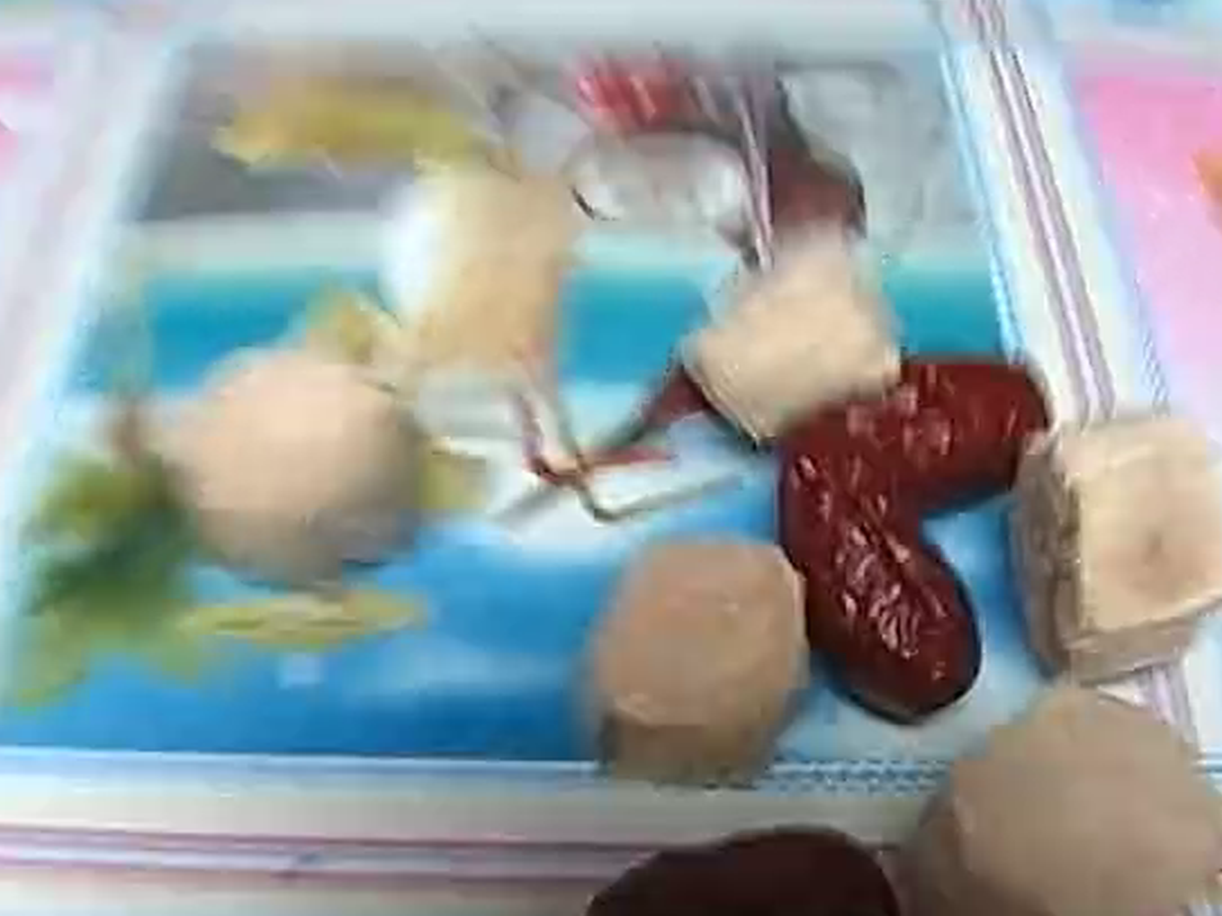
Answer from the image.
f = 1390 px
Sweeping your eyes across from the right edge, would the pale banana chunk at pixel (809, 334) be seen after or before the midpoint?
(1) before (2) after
(1)
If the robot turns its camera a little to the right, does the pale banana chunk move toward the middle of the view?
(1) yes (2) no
(1)
